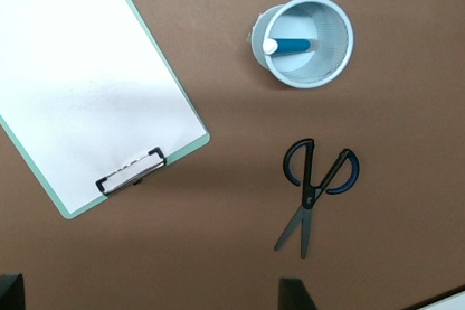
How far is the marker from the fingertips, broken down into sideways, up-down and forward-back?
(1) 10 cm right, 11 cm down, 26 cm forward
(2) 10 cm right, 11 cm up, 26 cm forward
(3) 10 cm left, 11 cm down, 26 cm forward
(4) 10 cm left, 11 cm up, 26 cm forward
2
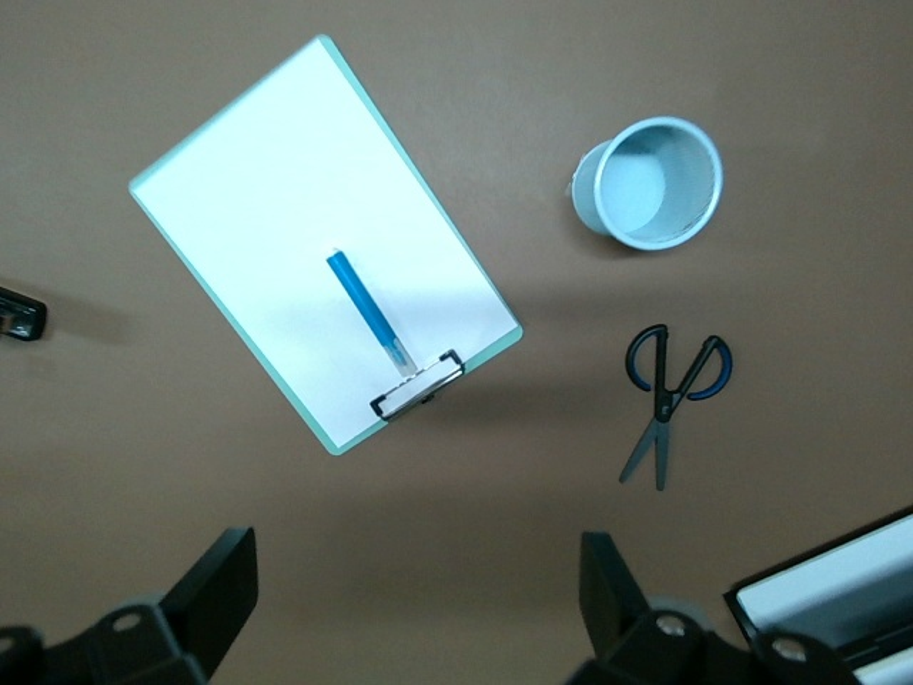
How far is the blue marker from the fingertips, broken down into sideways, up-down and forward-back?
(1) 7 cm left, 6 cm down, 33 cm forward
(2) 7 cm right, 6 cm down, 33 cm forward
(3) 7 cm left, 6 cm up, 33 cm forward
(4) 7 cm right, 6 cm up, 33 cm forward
3
